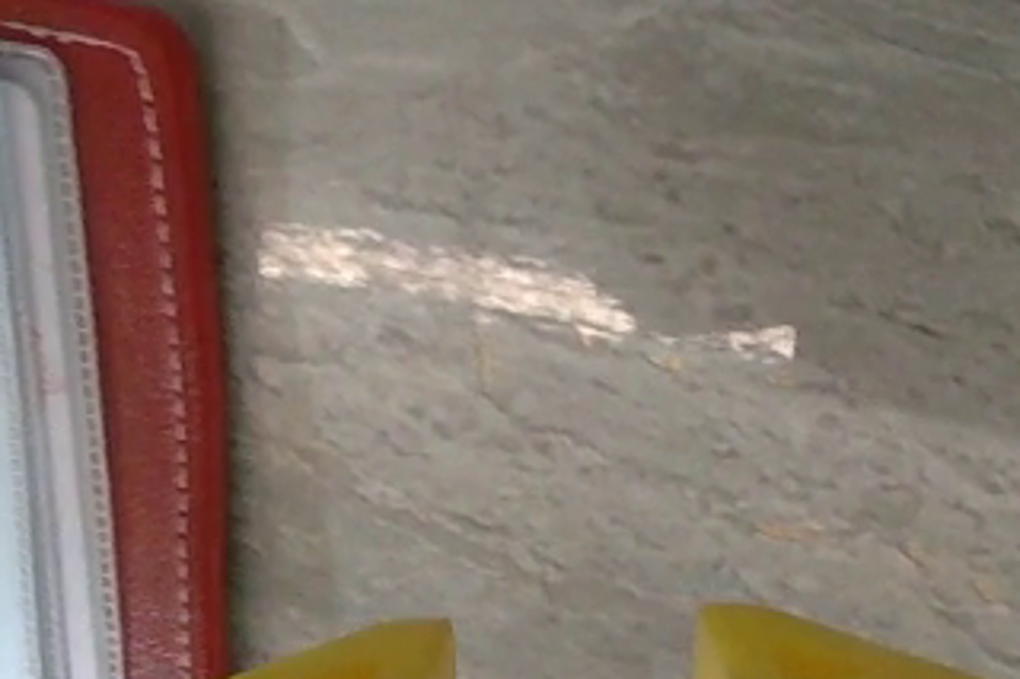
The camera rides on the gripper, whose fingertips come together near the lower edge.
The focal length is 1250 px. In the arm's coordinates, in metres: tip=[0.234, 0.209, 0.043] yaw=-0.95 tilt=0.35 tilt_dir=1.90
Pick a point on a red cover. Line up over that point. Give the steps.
Red cover: pixel (129, 62)
Going straight down, the gripper lands at: (677, 459)
Error right in the picture ≈ -0.051 m
Error up in the picture ≈ 0.039 m
Picture right, in the arm's axes = (cos(yaw), sin(yaw)) = (cos(-0.95), sin(-0.95)) = (0.582, -0.813)
Picture up, in the arm's axes = (-sin(yaw), cos(yaw)) = (0.813, 0.582)
Move = error right × picture right + error up × picture up = -0.051 × (0.582, -0.813) + 0.039 × (0.813, 0.582) = (0.002, 0.064) m
New position = tip + move = (0.234, 0.209) + (0.002, 0.064) = (0.236, 0.273) m
Length of the move = √(0.002² + 0.064²) = 0.064 m
Lined up before moving (within 0.02 m)? 0.064 ≥ 0.02, so no
